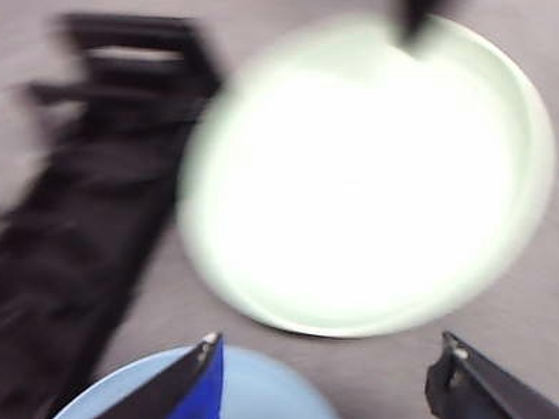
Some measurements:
Which has the lower depth value, the surface at (300, 399) or the rack at (37, 241)? Return JSON.
Answer:
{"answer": "surface at (300, 399)"}
Looking at this photo, what's the depth of the surface at (17, 190) (cm)? Round it. Return JSON.
Answer:
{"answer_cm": 52}
How far is the green plate at (361, 177) beyond the surface at (259, 371) as seen from the camera (cm)? Round it. Return JSON.
Answer:
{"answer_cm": 5}
Say the depth of the surface at (167, 333). Answer in cm. Round it. Return JSON.
Answer:
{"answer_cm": 41}
For this image, determine the depth of the surface at (350, 55). Answer in cm. Round it. Return JSON.
Answer:
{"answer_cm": 47}
How much greater is the camera distance to the surface at (36, 278) than to the surface at (528, 408) (cm)? Round it. Return JSON.
Answer:
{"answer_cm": 33}
